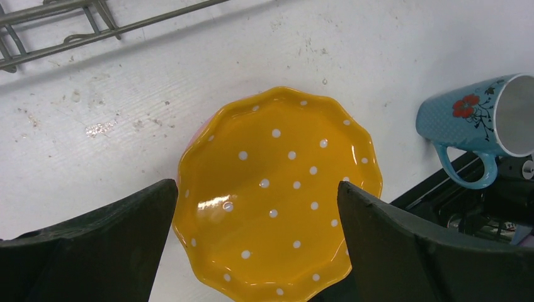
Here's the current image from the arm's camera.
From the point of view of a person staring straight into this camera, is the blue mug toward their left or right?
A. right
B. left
B. left
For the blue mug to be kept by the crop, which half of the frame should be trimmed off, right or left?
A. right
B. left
B. left
